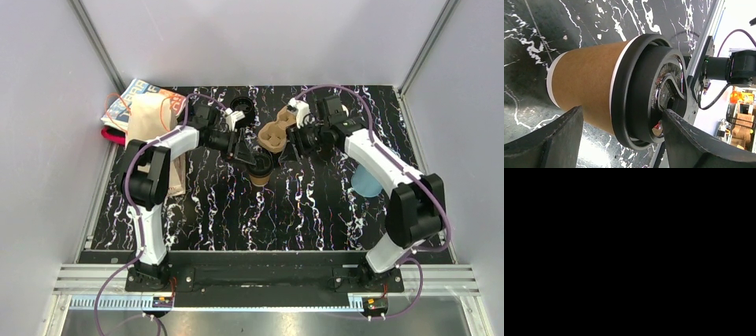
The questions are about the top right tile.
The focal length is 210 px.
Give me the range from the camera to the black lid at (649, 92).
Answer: About 122 millimetres from the camera.
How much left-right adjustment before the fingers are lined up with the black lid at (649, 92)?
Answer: It's 16 millimetres right.
